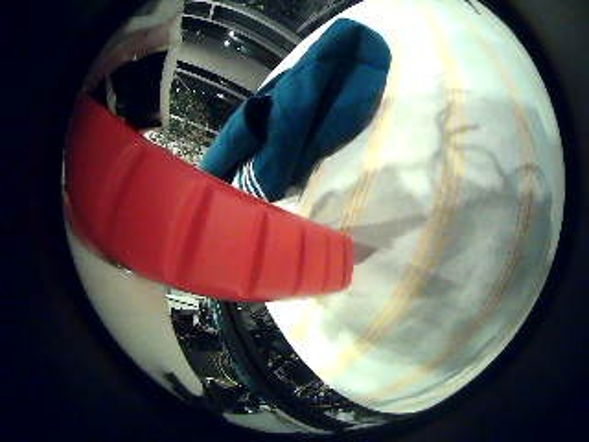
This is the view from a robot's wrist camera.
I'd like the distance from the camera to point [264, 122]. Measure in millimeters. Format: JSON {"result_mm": 128}
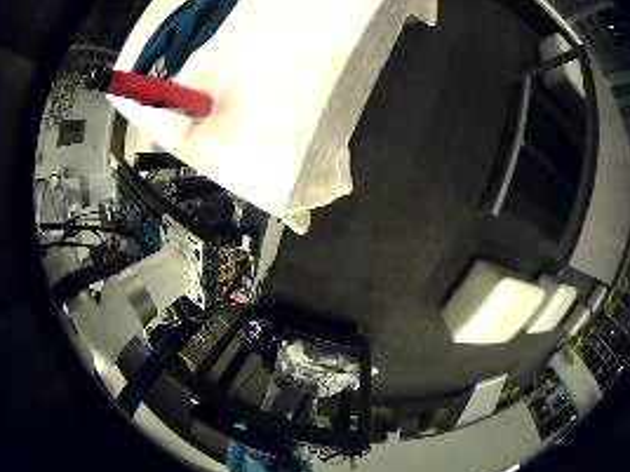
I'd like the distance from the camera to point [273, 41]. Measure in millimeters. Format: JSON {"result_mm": 204}
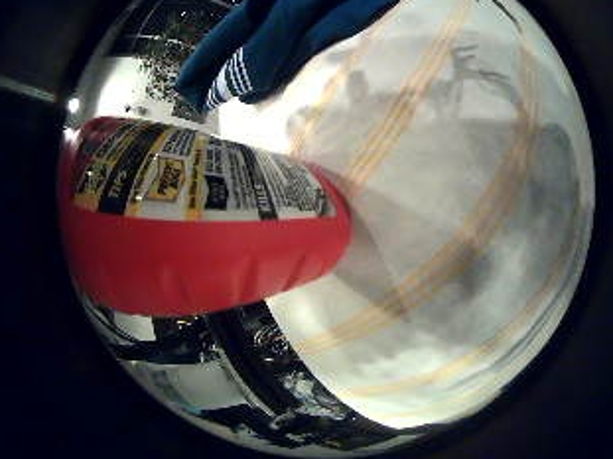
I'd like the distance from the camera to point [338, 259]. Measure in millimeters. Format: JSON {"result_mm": 90}
